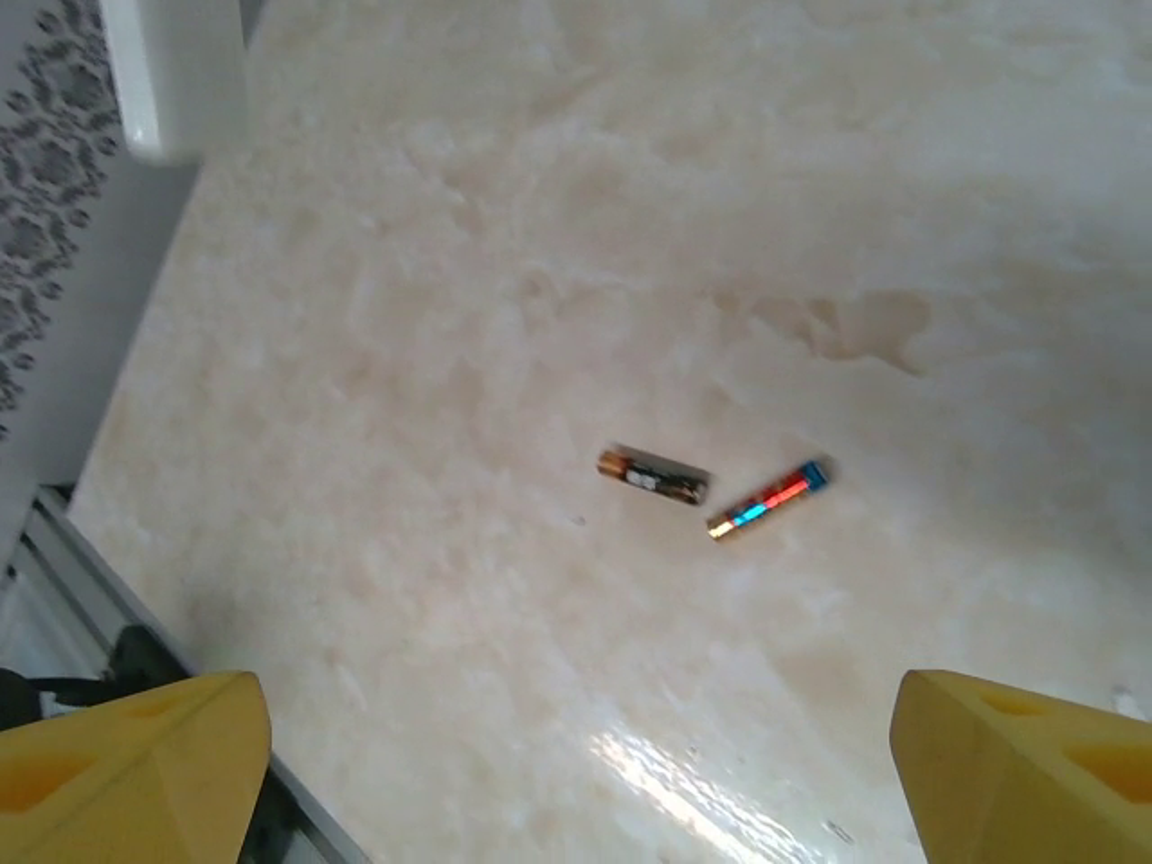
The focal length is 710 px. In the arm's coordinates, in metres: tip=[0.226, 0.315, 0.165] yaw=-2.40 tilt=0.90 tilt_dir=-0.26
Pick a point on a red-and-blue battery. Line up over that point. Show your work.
Red-and-blue battery: at (769, 499)
Spot straight below the gripper: (861, 666)
Offset right in the image ≈ -0.021 m
Offset up in the image ≈ 0.054 m
Image right, in the arm's axes = (cos(yaw), sin(yaw)) = (cos(-2.40), sin(-2.40)) = (-0.737, -0.675)
Image up, in the arm's axes = (-sin(yaw), cos(yaw)) = (0.675, -0.737)
Move = offset right * image right + offset up * image up = -0.021 * (-0.737, -0.675) + 0.054 * (0.675, -0.737) = (0.052, -0.026) m
Target = tip + move = (0.226, 0.315) + (0.052, -0.026) = (0.278, 0.289) m
Distance to move = sqrt(0.052^2 + (-0.026)^2) = 0.058 m
Already lined up (within 0.02 m)? 0.058 >= 0.02, so no
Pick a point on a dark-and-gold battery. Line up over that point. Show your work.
Dark-and-gold battery: at (652, 476)
Spot straight below the gripper: (861, 666)
Offset right in the image ≈ -0.063 m
Offset up in the image ≈ 0.066 m
Image right, in the arm's axes = (cos(yaw), sin(yaw)) = (cos(-2.40), sin(-2.40)) = (-0.737, -0.675)
Image up, in the arm's axes = (-sin(yaw), cos(yaw)) = (0.675, -0.737)
Move = offset right * image right + offset up * image up = -0.063 * (-0.737, -0.675) + 0.066 * (0.675, -0.737) = (0.091, -0.006) m
Target = tip + move = (0.226, 0.315) + (0.091, -0.006) = (0.317, 0.309) m
Distance to move = sqrt(0.091^2 + (-0.006)^2) = 0.091 m
Already lined up (within 0.02 m)? 0.091 >= 0.02, so no
